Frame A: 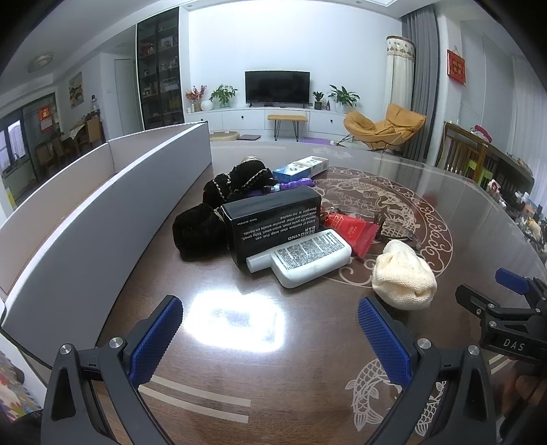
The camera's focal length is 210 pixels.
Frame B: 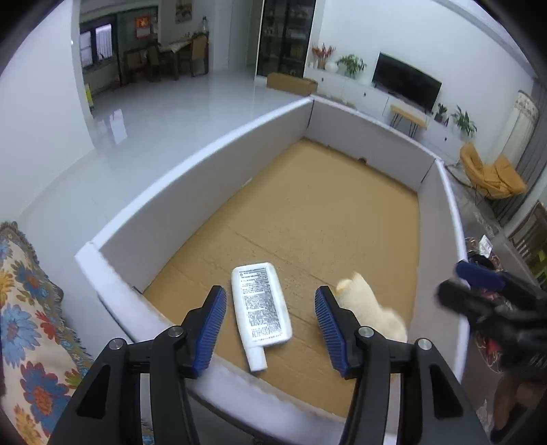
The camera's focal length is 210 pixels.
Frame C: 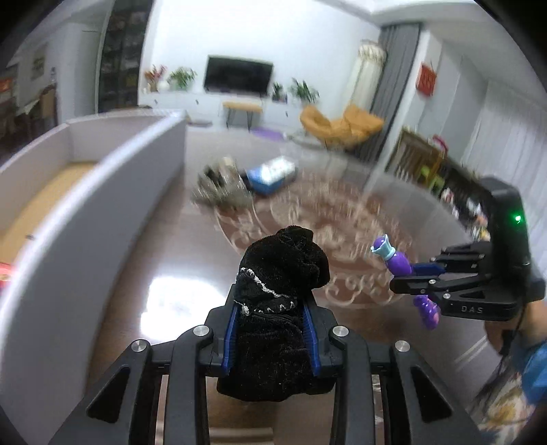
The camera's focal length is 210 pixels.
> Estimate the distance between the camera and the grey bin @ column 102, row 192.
13.9 cm
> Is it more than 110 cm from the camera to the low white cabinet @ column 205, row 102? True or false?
true
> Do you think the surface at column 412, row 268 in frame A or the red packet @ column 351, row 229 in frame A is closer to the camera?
the surface at column 412, row 268 in frame A
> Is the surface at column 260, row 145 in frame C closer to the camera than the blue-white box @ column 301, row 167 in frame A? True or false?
false
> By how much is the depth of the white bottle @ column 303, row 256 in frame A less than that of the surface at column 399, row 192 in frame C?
35.3 cm
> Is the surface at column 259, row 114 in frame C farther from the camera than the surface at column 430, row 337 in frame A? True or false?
true
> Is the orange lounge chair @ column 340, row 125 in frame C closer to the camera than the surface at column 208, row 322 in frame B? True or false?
false
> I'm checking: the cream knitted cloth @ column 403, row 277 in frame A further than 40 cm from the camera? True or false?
false
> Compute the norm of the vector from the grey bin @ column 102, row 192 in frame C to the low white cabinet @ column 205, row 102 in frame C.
288.9 cm
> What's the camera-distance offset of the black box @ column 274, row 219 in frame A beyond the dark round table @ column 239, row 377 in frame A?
7.3 cm
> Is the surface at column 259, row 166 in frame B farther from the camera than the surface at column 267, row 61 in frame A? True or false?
false
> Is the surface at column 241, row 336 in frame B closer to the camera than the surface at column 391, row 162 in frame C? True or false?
true
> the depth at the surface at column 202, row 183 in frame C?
30.1 cm
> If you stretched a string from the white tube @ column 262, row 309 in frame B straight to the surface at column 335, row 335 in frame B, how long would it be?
12.5 cm
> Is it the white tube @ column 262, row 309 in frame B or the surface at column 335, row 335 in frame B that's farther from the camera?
the white tube @ column 262, row 309 in frame B
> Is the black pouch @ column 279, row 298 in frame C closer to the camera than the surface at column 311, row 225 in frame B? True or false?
true
